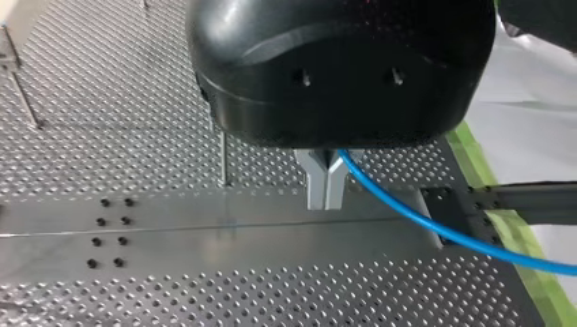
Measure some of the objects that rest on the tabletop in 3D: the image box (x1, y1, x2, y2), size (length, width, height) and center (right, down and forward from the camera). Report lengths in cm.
1. metal rod: [220, 131, 229, 187]; [2.9, 0.8, 7.4]; [-8.9, -0.3, 57.7] cm

